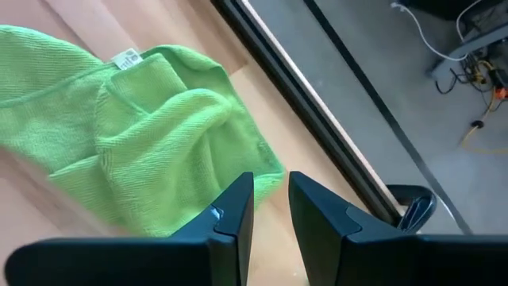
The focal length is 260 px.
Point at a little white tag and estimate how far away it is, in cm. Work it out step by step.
Location: (128, 59)
Opposite edges: (116, 64), (138, 54)
Size in the image = sqrt((138 - 116)^2 + (64 - 54)^2) = 24 px
Physical size ≈ 2.0 cm
Distance = focal length * physical size / size in the image = 260 * 2.0 / 24 = 21.7 cm
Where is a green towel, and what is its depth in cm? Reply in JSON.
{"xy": [144, 139], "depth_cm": 19.5}
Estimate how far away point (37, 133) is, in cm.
19.6
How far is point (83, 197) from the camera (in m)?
0.19
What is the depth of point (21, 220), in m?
0.19
